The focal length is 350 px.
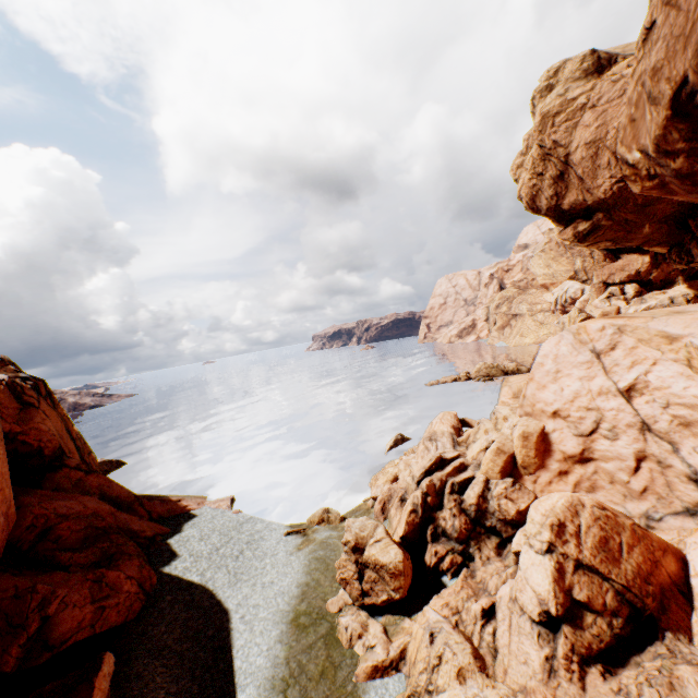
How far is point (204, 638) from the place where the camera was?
13781mm

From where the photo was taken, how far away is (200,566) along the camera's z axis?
1820cm

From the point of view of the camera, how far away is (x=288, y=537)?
21.6 meters

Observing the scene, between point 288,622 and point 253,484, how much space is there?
1857cm

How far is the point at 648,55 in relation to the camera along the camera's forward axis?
35.8ft

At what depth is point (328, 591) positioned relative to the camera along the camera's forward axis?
15602 mm

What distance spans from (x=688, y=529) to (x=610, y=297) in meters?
69.9

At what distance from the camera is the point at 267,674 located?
1209 centimetres

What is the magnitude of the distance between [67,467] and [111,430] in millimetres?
58733

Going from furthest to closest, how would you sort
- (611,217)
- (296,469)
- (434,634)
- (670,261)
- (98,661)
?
1. (670,261)
2. (611,217)
3. (296,469)
4. (434,634)
5. (98,661)

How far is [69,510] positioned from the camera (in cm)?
1845

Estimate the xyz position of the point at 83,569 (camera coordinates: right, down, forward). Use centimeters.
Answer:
(-1157, 963, 1521)

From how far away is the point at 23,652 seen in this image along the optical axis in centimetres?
1176

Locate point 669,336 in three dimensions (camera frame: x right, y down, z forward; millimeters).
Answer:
(10999, -431, 11992)

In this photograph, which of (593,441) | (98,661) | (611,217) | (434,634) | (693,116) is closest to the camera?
(693,116)

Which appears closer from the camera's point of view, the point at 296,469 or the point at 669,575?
the point at 669,575

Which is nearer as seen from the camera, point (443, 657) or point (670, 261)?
point (443, 657)

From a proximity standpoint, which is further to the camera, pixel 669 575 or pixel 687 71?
pixel 669 575

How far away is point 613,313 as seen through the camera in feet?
210

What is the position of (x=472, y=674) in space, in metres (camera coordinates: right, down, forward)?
(3.65, 9.61, 10.30)

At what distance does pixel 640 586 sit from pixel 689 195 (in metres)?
11.6

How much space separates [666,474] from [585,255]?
82.4 metres

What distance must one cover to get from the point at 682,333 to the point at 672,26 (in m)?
8.61
